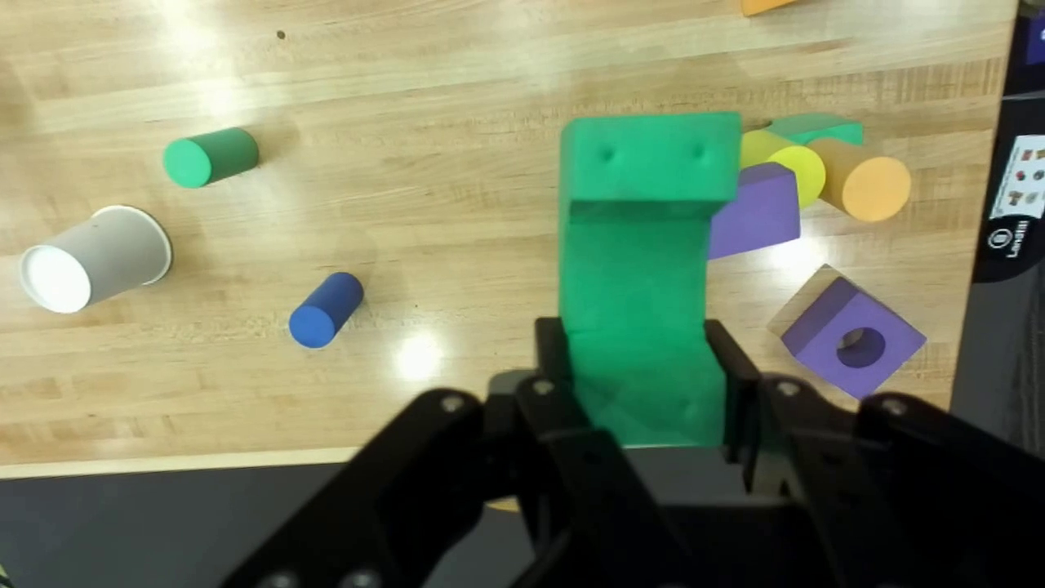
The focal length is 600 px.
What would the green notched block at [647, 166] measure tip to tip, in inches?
Approx. 3.0 inches.
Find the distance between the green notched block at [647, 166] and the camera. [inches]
Approx. 5.3 inches.
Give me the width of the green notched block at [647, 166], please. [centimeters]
Approx. 3.7 centimeters.
